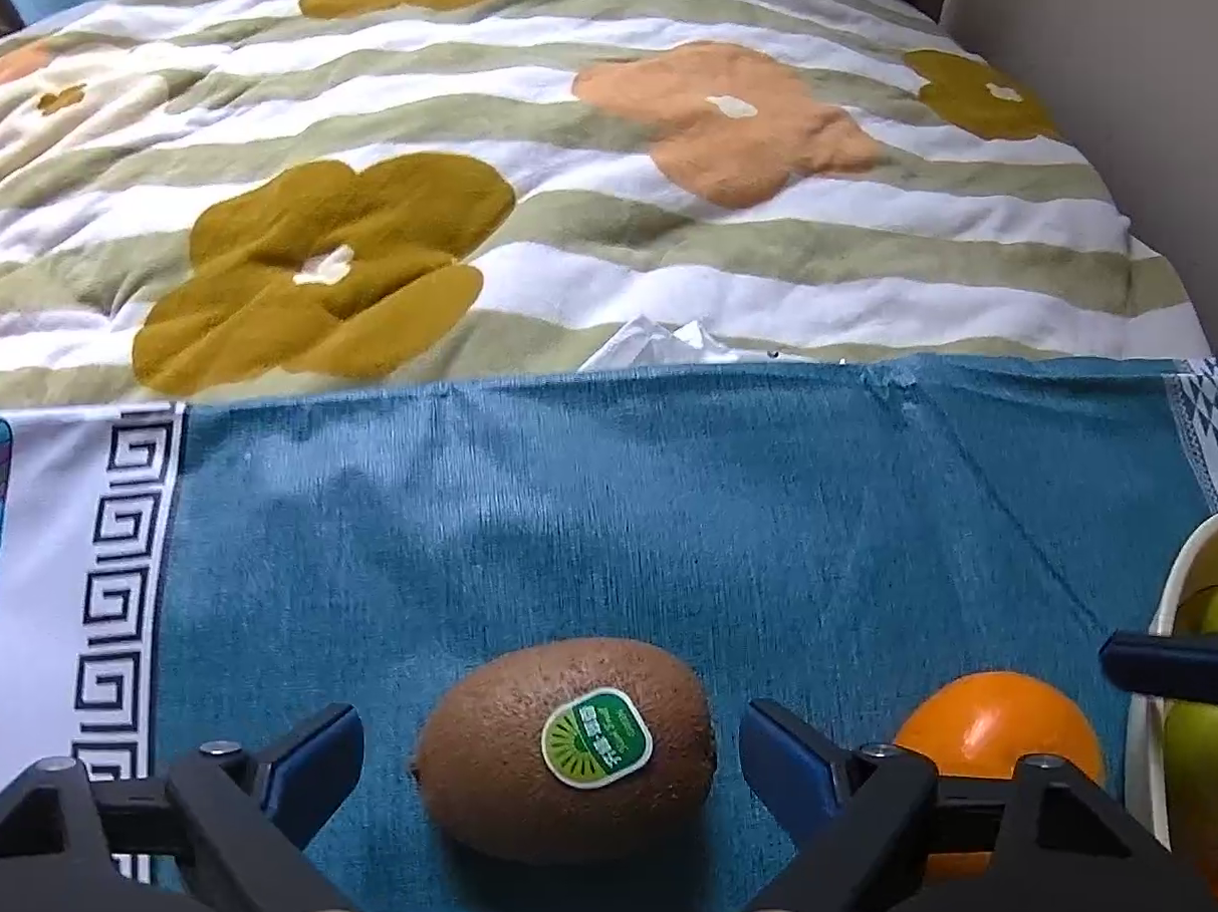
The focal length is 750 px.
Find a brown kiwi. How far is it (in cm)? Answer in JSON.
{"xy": [567, 750], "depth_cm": 14.6}
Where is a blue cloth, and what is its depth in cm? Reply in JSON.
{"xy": [668, 503], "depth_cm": 21.3}
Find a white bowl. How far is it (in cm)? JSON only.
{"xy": [1189, 573], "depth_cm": 17.8}
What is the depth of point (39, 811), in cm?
7.9
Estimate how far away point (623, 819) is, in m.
0.148
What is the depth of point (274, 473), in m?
0.211
